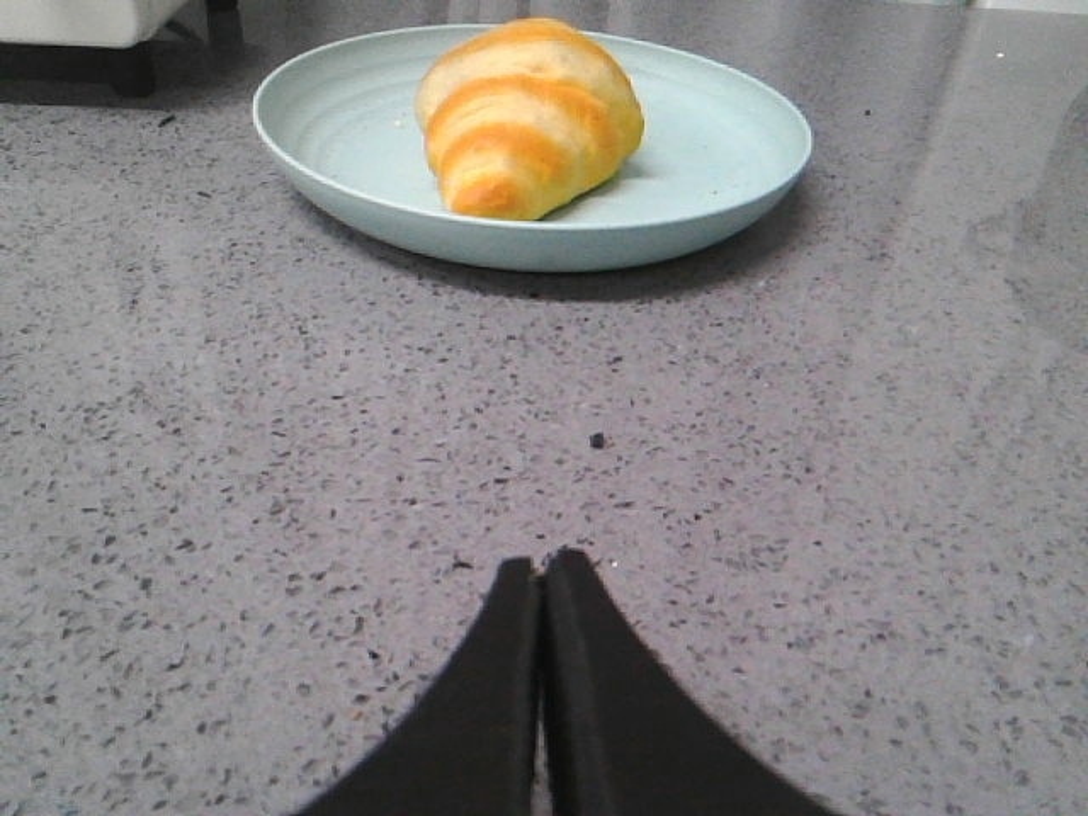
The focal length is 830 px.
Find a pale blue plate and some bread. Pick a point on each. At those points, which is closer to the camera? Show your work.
Pale blue plate: pixel (714, 170), depth: about 32.8 cm
Bread: pixel (527, 114), depth: about 27.6 cm
Comparison: 27.6 < 32.8
Closer to the camera: bread
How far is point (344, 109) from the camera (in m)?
0.340
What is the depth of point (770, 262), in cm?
28.1
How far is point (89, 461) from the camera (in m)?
0.184
